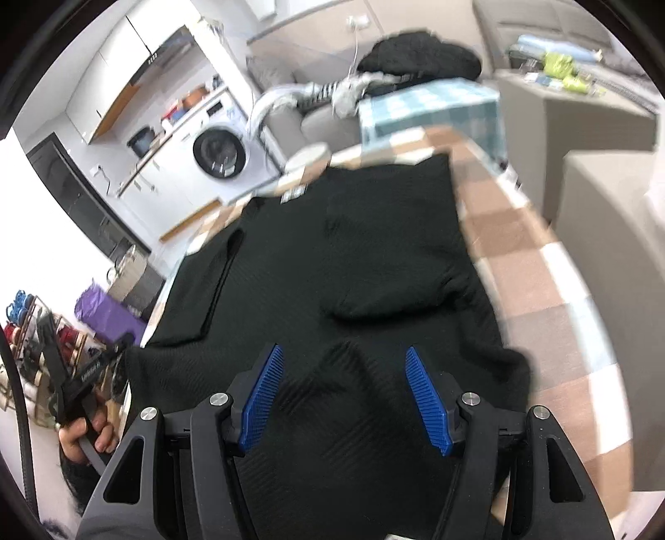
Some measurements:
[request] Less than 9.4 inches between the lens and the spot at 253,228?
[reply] No.
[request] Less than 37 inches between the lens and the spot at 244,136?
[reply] No.
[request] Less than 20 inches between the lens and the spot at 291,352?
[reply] Yes.
